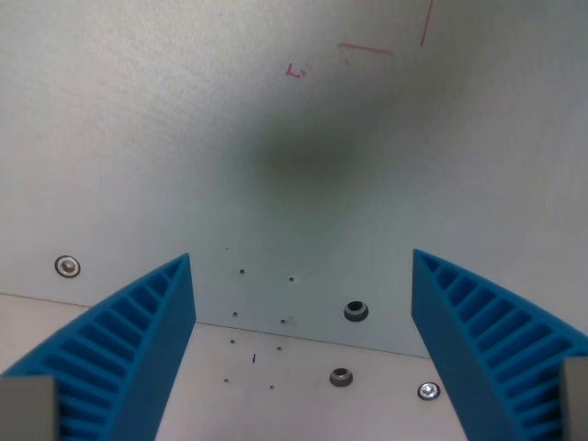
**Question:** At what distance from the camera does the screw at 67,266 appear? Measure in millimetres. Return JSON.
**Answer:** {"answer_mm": 308}

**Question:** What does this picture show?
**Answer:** Two blue ribbed gripper fingers reach over a pale, mostly bare surface with small holes, a few round fittings and some red marks near the top.

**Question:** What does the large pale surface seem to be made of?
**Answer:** Smooth metal, by the look of it

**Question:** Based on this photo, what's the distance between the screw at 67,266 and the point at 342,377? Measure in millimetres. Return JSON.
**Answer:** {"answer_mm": 173}

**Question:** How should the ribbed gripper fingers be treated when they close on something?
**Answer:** Close them gently, without forcing them

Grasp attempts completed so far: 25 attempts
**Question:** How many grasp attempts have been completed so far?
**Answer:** 25 grasp attempts have been completed so far.

